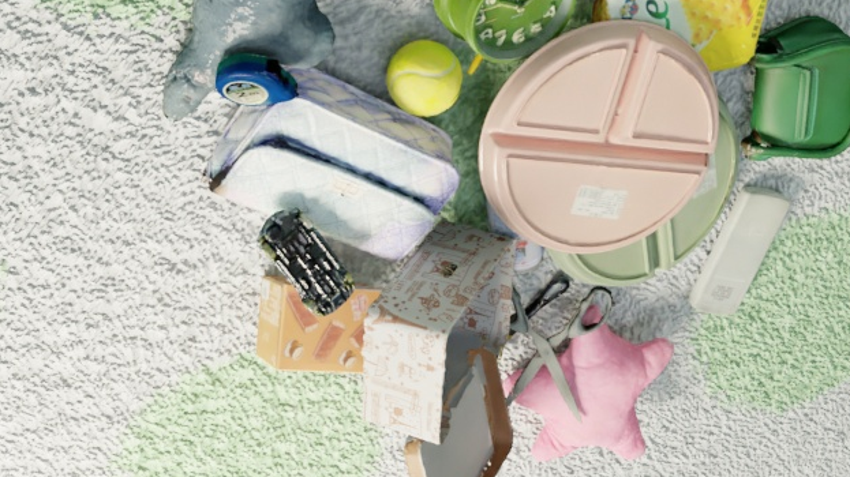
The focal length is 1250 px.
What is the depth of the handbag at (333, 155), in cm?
108.3
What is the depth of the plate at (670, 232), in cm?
120.0
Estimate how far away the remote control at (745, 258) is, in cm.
131.5
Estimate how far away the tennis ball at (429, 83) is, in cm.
107.4
